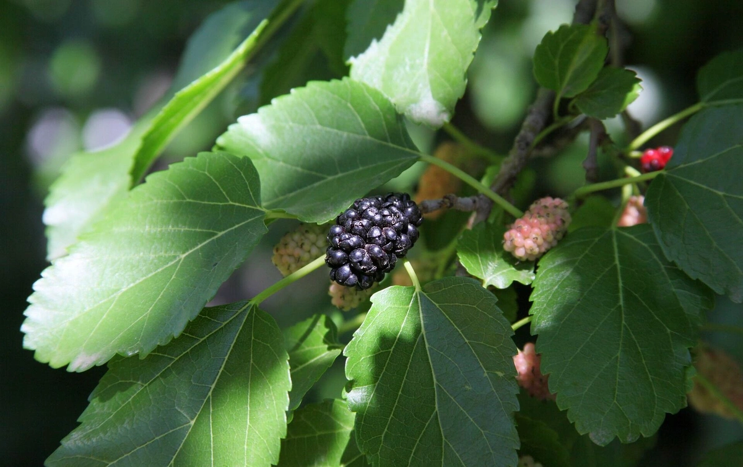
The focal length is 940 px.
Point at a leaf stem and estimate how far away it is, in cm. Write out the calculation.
Pixel: (473, 184)
Opposite edges: (420, 154), (522, 215)
Apparent size = sqrt((522 - 420)^2 + (215 - 154)^2) = 119 px
Actual size ≈ 2.8 cm
Distance from the camera = focal length * actual size / apparent size = 940 * 2.8 / 119 = 22.1 cm
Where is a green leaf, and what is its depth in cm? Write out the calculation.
Pixel: (148, 264)
Opposite edges: (36, 358), (255, 173)
Apparent size = sqrt((255 - 36)^2 + (358 - 173)^2) = 287 px
Actual size ≈ 6.3 cm
Distance from the camera = focal length * actual size / apparent size = 940 * 6.3 / 287 = 20.6 cm
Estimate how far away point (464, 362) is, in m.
0.20
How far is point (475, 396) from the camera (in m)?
0.19
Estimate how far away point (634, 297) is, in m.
0.20
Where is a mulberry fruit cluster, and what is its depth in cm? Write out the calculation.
Pixel: (371, 239)
Opposite edges: (331, 279), (410, 199)
Apparent size = sqrt((410 - 331)^2 + (279 - 199)^2) = 112 px
Actual size ≈ 2.4 cm
Distance from the camera = focal length * actual size / apparent size = 940 * 2.4 / 112 = 20.1 cm
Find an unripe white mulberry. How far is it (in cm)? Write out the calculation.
Pixel: (537, 229)
Opposite edges: (511, 254), (567, 203)
Apparent size = sqrt((567 - 511)^2 + (254 - 203)^2) = 76 px
Actual size ≈ 1.7 cm
Distance from the camera = focal length * actual size / apparent size = 940 * 1.7 / 76 = 21.0 cm
